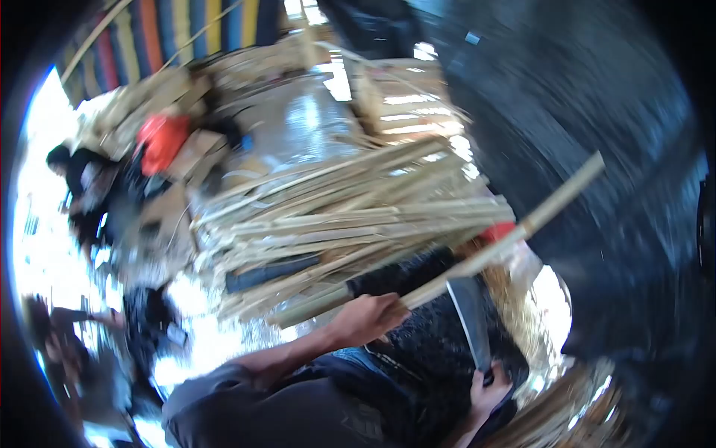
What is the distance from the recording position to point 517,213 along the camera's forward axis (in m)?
0.736

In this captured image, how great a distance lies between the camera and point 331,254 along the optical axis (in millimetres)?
655

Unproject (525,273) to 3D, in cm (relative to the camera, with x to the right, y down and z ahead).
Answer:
(80.5, 20.7, 92.3)

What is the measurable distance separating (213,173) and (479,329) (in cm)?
102.8

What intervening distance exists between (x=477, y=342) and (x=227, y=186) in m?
0.939

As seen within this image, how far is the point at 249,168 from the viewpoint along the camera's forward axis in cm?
81.4

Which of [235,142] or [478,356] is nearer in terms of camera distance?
[478,356]

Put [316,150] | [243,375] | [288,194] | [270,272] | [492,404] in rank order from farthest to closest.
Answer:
[316,150]
[288,194]
[270,272]
[492,404]
[243,375]

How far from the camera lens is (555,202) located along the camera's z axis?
1.098 feet

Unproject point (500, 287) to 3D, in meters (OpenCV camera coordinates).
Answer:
(0.716, 0.294, 1.025)

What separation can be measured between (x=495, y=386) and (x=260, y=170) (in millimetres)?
988

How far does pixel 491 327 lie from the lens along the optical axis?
1.787 feet

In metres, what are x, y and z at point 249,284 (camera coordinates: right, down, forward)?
(-0.331, 0.152, 0.592)

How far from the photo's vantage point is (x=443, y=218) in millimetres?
725

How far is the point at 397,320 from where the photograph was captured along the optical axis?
1.239ft

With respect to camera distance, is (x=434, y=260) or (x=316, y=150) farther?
(x=316, y=150)

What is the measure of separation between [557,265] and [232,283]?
1.205 metres

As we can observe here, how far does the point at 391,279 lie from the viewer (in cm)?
58.2

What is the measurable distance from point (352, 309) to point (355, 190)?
44.4cm

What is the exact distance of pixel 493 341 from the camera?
20.28 inches

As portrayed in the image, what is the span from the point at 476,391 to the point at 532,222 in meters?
0.347

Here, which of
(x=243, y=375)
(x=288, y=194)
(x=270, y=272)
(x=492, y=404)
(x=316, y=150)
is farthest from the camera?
(x=316, y=150)

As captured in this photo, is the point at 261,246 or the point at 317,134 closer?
the point at 261,246
